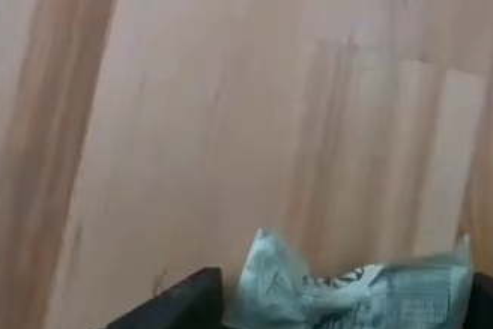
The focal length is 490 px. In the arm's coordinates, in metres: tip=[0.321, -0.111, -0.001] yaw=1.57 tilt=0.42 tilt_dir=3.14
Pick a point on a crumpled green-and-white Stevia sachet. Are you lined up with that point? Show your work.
Crumpled green-and-white Stevia sachet: pixel (355, 320)
Spot straight below the gripper: (350, 297)
Error right in the image ≈ 0.000 m
Error up in the image ≈ -0.004 m
Image right, in the arm's axes = (cos(yaw), sin(yaw)) = (cos(1.57), sin(1.57)) = (0.001, 1.000)
Image up, in the arm's axes = (-sin(yaw), cos(yaw)) = (-1.000, 0.001)
Move = error right × image right + error up × image up = 0.000 × (0.001, 1.000) + (-0.004) × (-1.000, 0.001) = (0.004, 0.000) m
Target = tip + move = (0.321, -0.111) + (0.004, 0.000) = (0.325, -0.111) m
Distance to move = √(0.004² + 0.000²) = 0.004 m
Lined up (within 0.02 m)? 0.004 < 0.02, so yes
